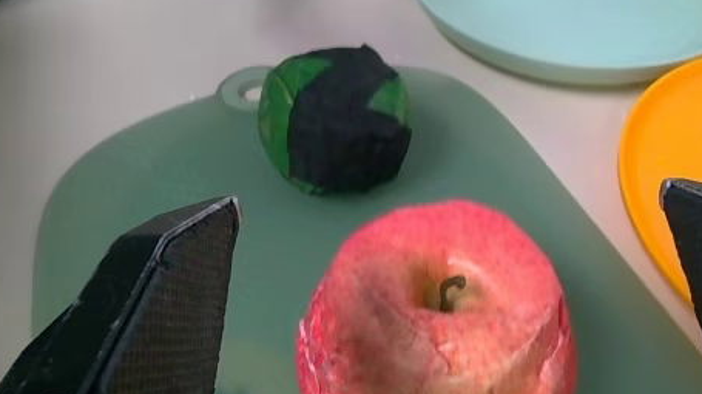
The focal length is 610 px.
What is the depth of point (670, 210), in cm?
9.9
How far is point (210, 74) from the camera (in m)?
0.32
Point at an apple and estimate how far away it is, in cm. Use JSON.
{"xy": [437, 348], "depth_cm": 13.5}
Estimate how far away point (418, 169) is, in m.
0.28
